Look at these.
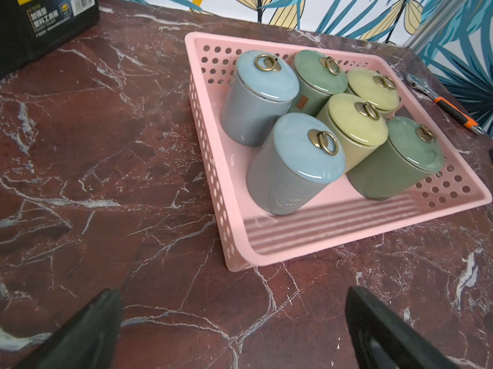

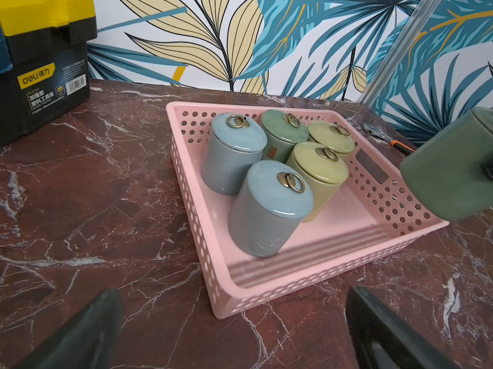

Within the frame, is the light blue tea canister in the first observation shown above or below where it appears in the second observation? above
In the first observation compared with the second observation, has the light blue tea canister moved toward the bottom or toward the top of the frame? toward the top
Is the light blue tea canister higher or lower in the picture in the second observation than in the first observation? lower
